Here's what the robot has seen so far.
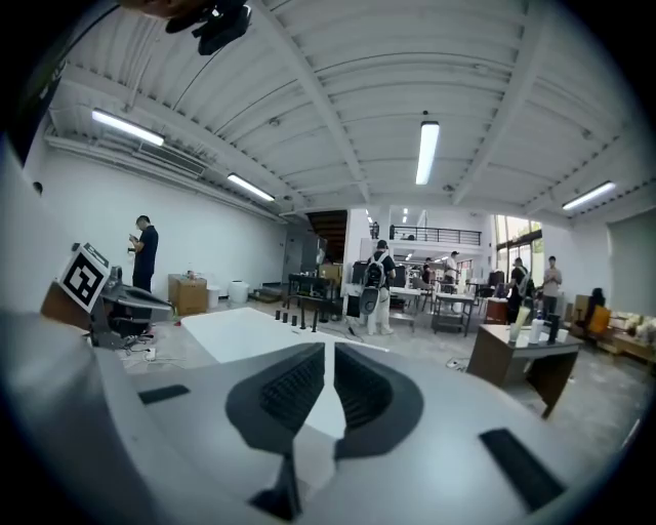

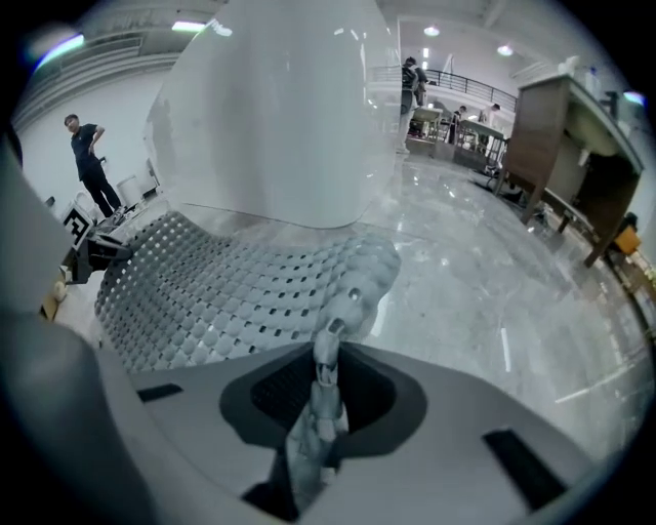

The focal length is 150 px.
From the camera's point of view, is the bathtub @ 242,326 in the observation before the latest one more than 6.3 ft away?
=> Nope.
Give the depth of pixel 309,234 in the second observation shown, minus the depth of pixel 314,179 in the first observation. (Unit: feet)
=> -8.4
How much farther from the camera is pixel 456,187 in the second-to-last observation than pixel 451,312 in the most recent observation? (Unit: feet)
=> 6.8
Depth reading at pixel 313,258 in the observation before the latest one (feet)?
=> 13.2
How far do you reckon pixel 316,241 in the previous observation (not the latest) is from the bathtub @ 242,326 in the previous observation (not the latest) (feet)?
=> 10.4
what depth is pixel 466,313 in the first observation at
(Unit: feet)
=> 7.6
